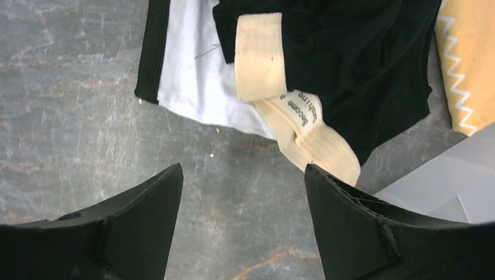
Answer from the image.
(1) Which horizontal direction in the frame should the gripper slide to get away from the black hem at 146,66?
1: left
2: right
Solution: 2
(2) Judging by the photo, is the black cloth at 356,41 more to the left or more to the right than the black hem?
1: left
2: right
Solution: 2
